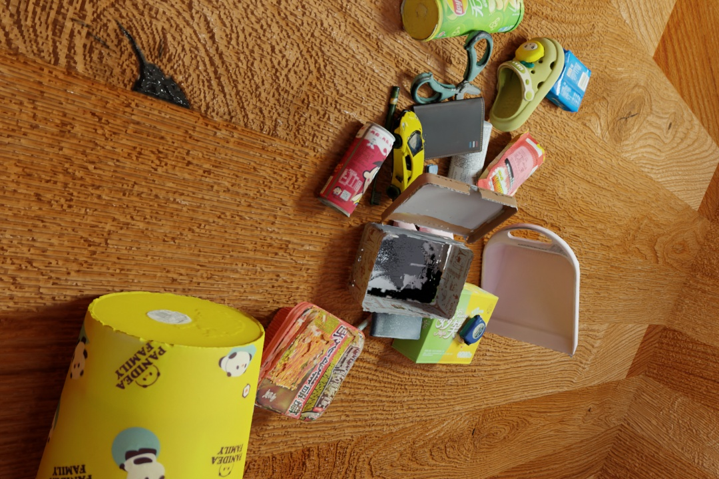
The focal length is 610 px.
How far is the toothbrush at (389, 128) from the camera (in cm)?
93.2
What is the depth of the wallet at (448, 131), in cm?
99.0
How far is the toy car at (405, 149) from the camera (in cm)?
94.7
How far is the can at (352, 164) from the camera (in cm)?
87.5
